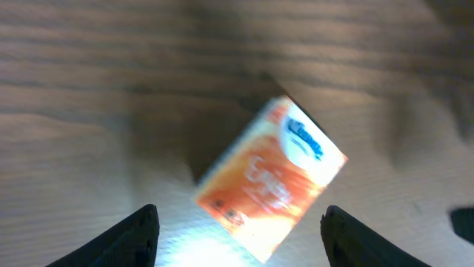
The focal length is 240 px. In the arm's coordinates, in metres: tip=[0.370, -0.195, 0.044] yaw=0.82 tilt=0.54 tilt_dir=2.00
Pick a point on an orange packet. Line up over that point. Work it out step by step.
Orange packet: at (267, 179)
Going straight down, the gripper lands at: (224, 202)
Error right in the picture: about 0.022 m
Error up in the picture: about 0.012 m
Picture right, in the arm's axes = (cos(yaw), sin(yaw)) = (cos(0.82), sin(0.82)) = (0.682, 0.731)
Picture up, in the arm's axes = (-sin(yaw), cos(yaw)) = (-0.731, 0.682)
Move = error right * picture right + error up * picture up = 0.022 * (0.682, 0.731) + 0.012 * (-0.731, 0.682) = (0.006, 0.024) m
New position = tip + move = (0.370, -0.195) + (0.006, 0.024) = (0.376, -0.171) m
Distance to move = sqrt(0.006^2 + 0.024^2) = 0.025 m
Lined up already (within 0.02 m)? 0.025 >= 0.02, so no
